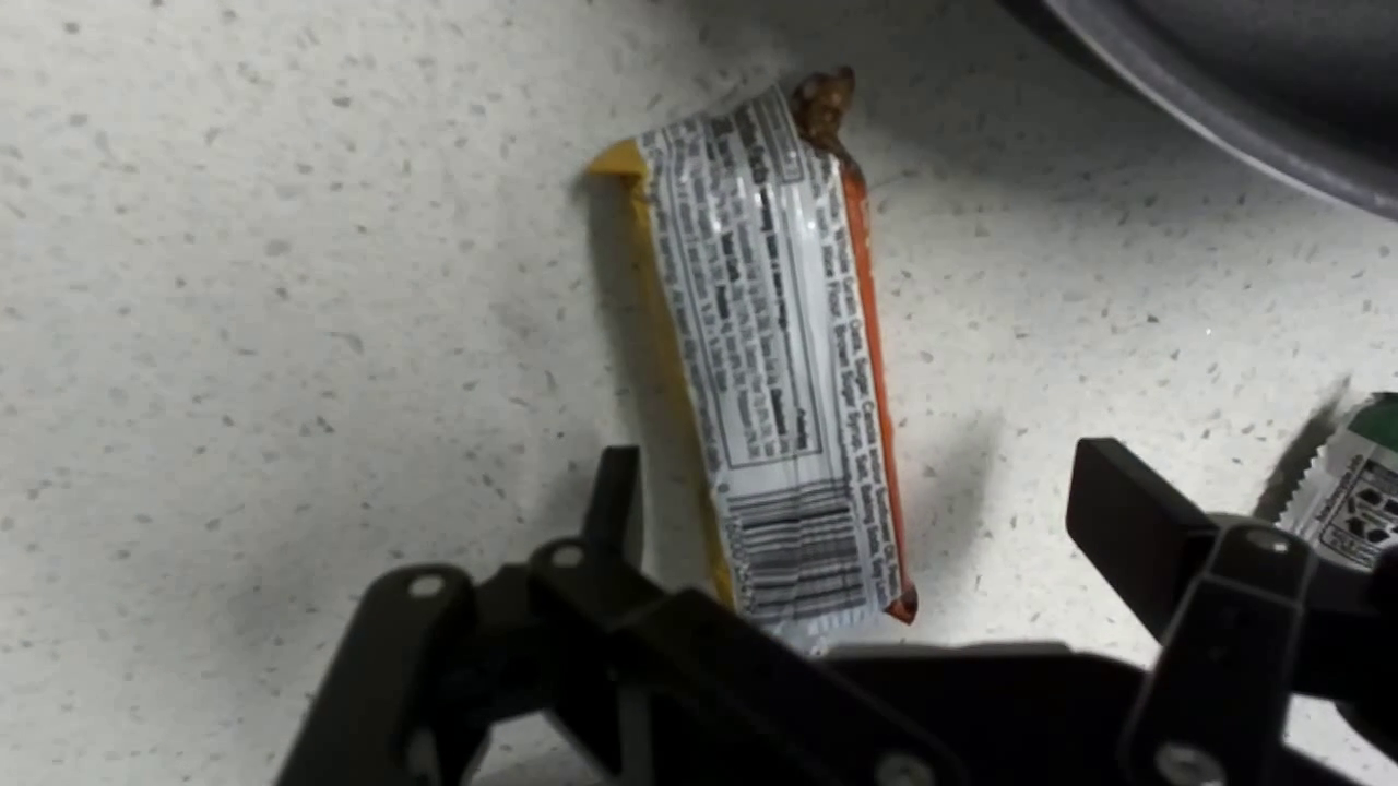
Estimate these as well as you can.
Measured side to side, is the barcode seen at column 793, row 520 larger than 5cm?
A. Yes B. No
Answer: B.
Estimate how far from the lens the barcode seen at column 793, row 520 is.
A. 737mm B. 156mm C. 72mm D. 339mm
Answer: B.
